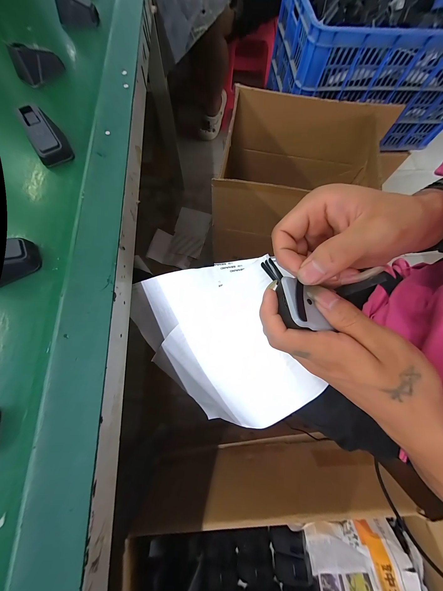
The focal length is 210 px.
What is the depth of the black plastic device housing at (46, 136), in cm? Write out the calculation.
Endpoints: (27, 105), (58, 165)
Real size ≈ 9.3 cm
Apparent size = sqrt((58 - 27)^2 + (165 - 105)^2) = 68 px
Depth = focal length * real size / apparent size = 210 * 9.3 / 68 = 28.7 cm
